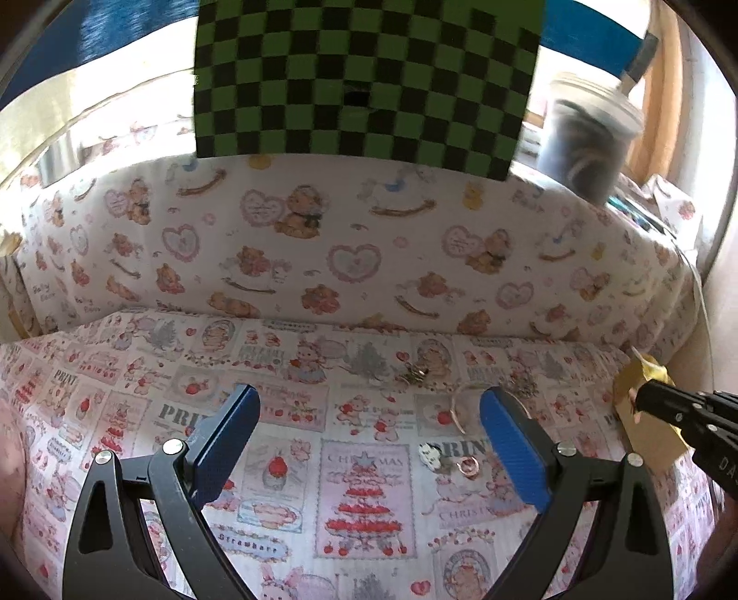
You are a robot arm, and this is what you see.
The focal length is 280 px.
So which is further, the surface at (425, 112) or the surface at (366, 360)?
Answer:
the surface at (366, 360)
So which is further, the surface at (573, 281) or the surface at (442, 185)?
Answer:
the surface at (573, 281)
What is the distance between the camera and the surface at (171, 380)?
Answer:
16.2 cm
